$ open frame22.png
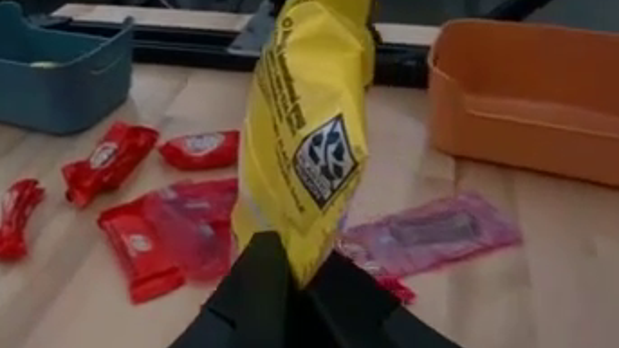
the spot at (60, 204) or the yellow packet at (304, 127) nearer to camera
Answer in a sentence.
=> The yellow packet at (304, 127) is nearer the lens.
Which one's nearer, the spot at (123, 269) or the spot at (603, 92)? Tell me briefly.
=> Looks like the spot at (123, 269).
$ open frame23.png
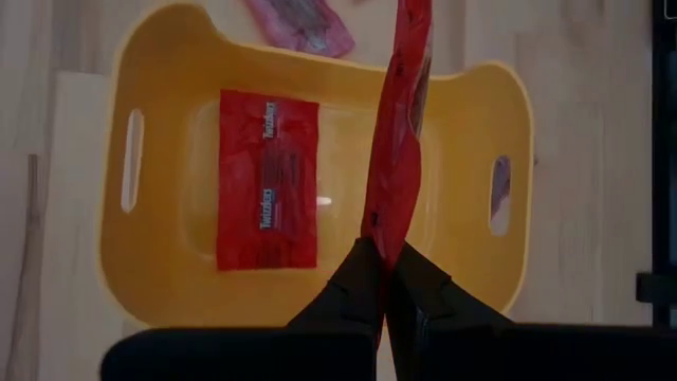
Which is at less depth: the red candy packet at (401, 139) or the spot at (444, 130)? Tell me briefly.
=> Should be the red candy packet at (401, 139).
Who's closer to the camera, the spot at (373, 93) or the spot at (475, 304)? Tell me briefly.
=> Should be the spot at (475, 304).
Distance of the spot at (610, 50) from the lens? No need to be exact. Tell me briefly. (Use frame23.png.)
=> 30cm.
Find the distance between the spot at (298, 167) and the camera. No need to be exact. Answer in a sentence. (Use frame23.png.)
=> I'd say 23cm.
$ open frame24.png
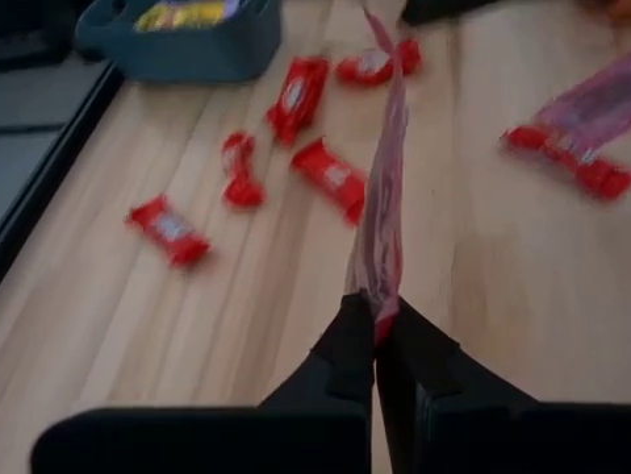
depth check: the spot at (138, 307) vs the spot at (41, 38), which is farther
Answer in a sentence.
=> The spot at (41, 38) lies farther out.
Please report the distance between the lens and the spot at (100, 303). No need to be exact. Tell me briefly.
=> 34cm.
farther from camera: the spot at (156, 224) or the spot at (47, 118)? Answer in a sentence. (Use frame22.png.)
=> The more distant is the spot at (47, 118).
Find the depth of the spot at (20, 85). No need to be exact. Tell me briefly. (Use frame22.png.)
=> Roughly 50cm.
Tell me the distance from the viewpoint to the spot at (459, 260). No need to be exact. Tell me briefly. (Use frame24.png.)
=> About 29cm from the camera.
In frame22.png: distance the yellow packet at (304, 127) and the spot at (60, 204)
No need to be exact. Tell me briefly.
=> Roughly 41cm.
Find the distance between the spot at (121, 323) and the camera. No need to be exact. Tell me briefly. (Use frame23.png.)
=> Roughly 21cm.
